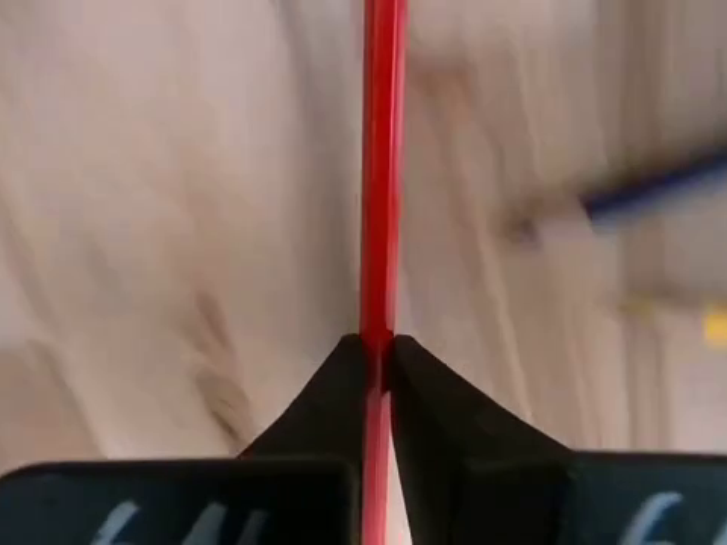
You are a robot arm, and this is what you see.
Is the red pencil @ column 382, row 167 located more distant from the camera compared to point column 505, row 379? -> No
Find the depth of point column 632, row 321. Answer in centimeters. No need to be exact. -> Estimated at 11 centimeters.
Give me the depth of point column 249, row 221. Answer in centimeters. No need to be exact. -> Somewhere near 11 centimeters.
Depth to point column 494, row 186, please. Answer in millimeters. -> Approximately 103 millimeters.
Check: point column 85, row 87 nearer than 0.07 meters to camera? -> No
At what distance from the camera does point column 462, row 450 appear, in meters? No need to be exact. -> About 0.06 meters.
